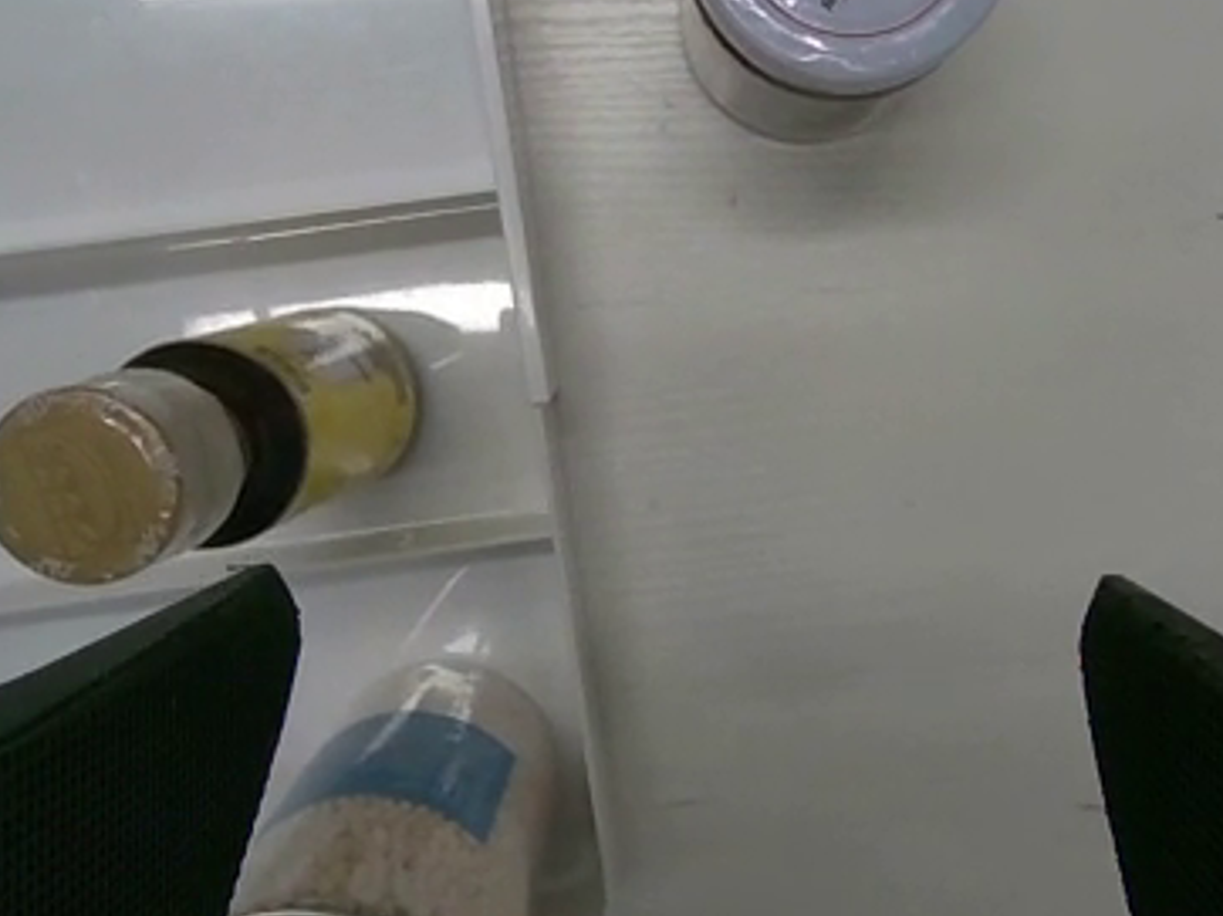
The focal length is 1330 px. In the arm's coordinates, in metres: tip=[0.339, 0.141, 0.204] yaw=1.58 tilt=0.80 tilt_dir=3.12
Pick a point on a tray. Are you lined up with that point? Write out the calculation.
Tray: pixel (21, 116)
Spot straight below the gripper: (694, 456)
Offset right in the image ≈ -0.163 m
Offset up in the image ≈ 0.084 m
Image right, in the arm's axes = (cos(yaw), sin(yaw)) = (cos(1.58), sin(1.58)) = (-0.009, 1.000)
Image up, in the arm's axes = (-sin(yaw), cos(yaw)) = (-1.000, -0.009)
Move = offset right * image right + offset up * image up = -0.163 * (-0.009, 1.000) + 0.084 * (-1.000, -0.009) = (-0.083, -0.164) m
Target = tip + move = (0.339, 0.141) + (-0.083, -0.164) = (0.256, -0.023) m
Length of the move = sqrt((-0.083)^2 + (-0.164)^2) = 0.184 m
Lined up (within 0.02 m)? 0.184 >= 0.02, so no
